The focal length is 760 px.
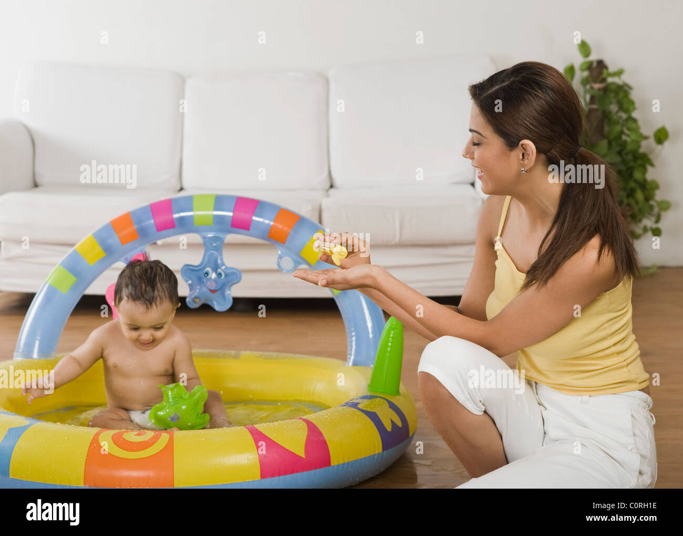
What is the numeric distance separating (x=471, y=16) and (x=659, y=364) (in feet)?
6.82

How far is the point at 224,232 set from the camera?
2.03 meters

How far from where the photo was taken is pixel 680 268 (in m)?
3.99

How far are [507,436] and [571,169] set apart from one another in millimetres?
472

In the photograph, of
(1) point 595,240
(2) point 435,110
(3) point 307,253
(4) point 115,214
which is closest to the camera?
(1) point 595,240

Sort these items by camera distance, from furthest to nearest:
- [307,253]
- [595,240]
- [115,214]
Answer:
[115,214] → [307,253] → [595,240]

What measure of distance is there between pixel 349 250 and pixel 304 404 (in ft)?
2.24

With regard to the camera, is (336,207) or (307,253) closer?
(307,253)

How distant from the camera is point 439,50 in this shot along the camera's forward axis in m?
3.78

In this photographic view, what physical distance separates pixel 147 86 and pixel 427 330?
2551 mm

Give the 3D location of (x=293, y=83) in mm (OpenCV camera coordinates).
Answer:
(-222, -850, 3514)

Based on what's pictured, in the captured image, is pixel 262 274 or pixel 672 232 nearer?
pixel 262 274

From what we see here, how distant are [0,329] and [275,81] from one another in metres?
1.61

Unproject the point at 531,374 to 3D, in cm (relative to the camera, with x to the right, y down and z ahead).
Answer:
(35, 19, 139)

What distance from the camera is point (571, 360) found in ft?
4.36

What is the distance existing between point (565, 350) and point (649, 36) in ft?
10.1

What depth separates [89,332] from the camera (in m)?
2.78

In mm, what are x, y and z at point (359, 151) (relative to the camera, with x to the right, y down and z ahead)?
(79, -523, 3436)

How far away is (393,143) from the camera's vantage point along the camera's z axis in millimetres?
3414

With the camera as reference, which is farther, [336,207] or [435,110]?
[435,110]

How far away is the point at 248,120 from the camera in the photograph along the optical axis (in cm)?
344

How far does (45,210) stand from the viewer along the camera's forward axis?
289 cm

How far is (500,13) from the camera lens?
377 cm
